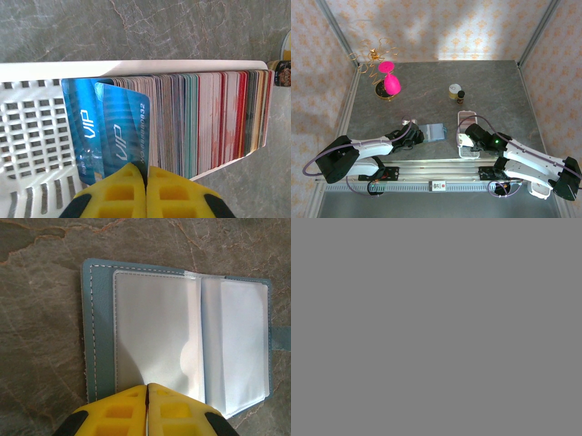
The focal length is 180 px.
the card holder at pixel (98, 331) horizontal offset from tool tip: 22 mm to the left
